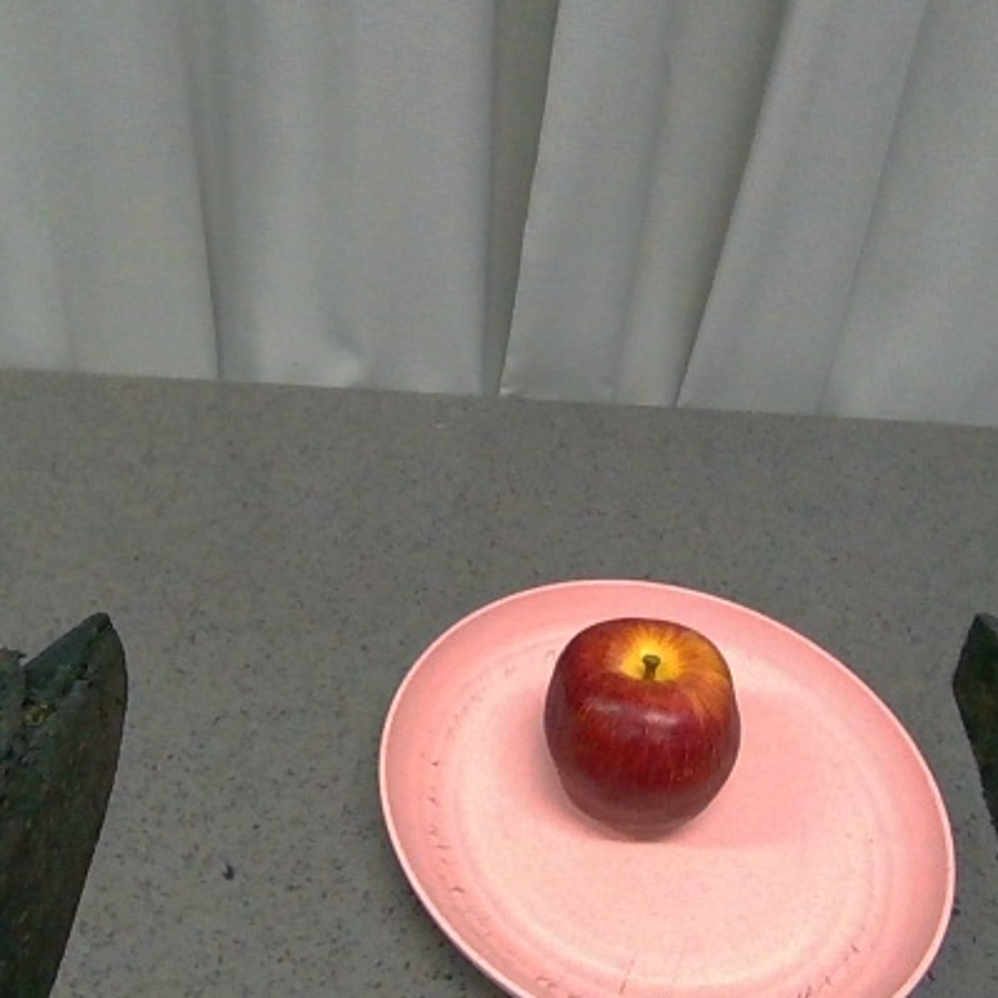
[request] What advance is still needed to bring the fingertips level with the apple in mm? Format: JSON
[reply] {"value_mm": 191}
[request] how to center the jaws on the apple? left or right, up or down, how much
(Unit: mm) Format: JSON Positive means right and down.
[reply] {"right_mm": 65, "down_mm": 194}
